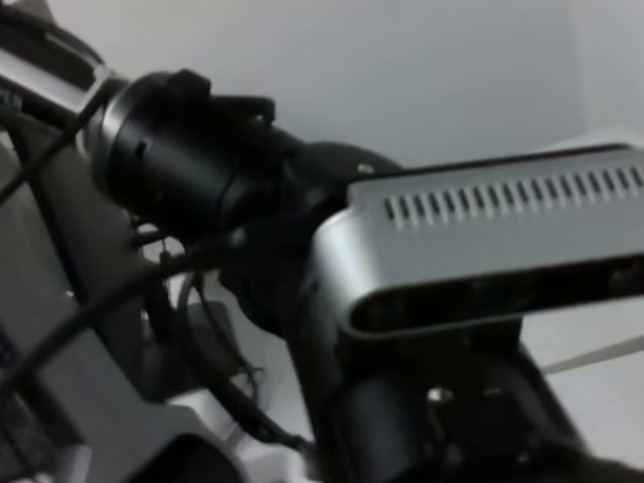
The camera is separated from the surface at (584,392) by 22.2in.
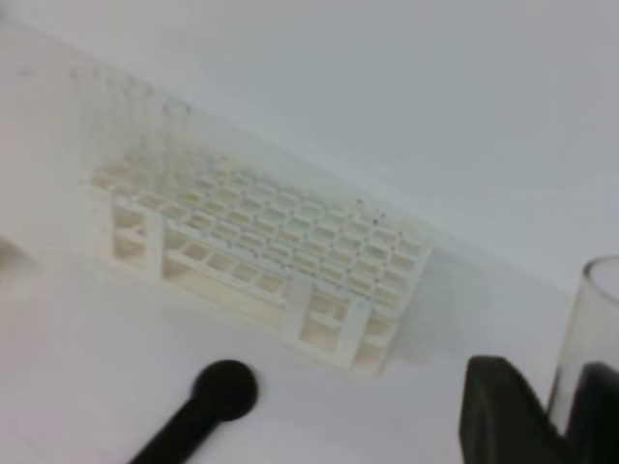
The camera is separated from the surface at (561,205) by 17.1in.
